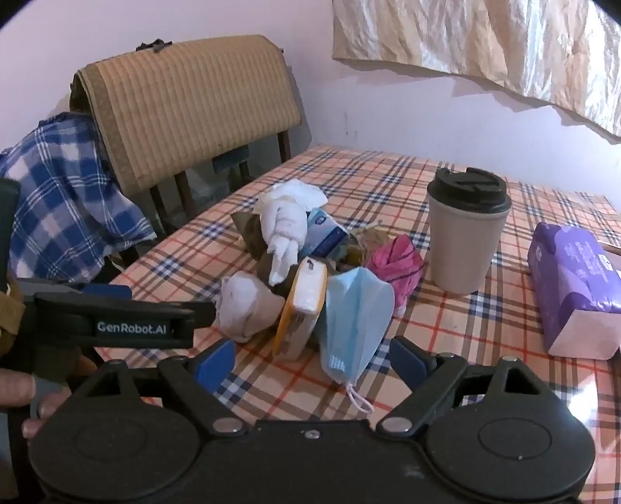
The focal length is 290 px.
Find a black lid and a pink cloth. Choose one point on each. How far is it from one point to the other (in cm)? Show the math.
Black lid: at (479, 191), depth ≈ 20.9 cm
Pink cloth: at (395, 263), depth ≈ 24.1 cm
Gap in the image plane ≈ 9.3 cm
Depth gap = 24.1 − 20.9 = 3.2 cm
Total distance = √(gap in the image plane² + depth gap²) = √(9.3² + 3.2²) = 9.8 cm
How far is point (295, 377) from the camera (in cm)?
23.6
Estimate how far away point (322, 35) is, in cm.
89.7
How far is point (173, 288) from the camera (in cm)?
33.9
